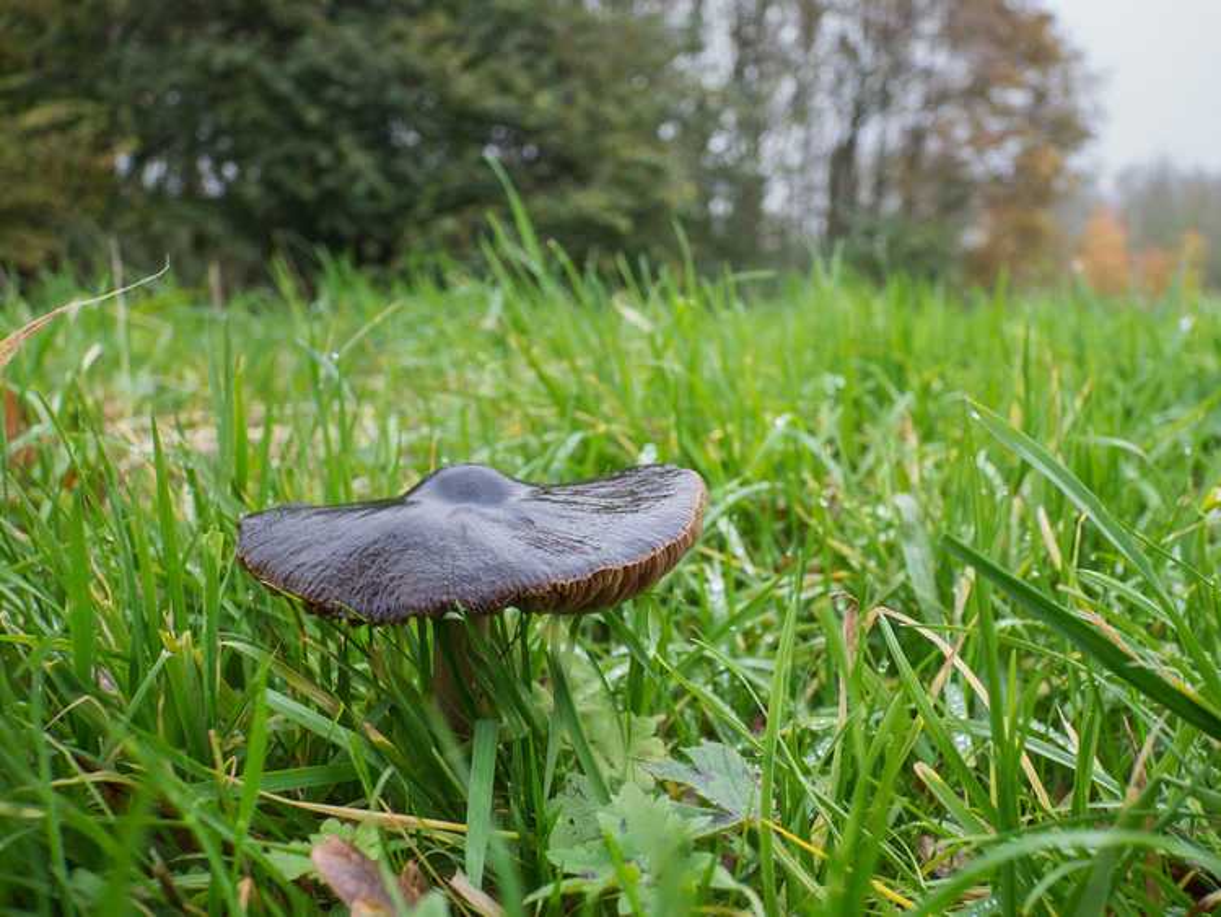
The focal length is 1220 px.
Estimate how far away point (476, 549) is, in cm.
24.0
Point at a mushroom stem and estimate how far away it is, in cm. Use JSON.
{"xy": [456, 671], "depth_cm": 26.9}
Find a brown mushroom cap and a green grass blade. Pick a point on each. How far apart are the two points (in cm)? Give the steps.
Brown mushroom cap: at (479, 543), depth ~ 24.2 cm
Green grass blade: at (481, 798), depth ~ 23.9 cm
Offset across the image ~ 5.0 cm
Depth offset = 24.2 - 23.9 = 0.3 cm
Distance = sqrt(offset across the image**2 + depth offset**2) = sqrt(5.0**2 + 0.3**2) = 5.0 cm
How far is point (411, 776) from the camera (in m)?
0.254
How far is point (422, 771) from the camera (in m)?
0.258
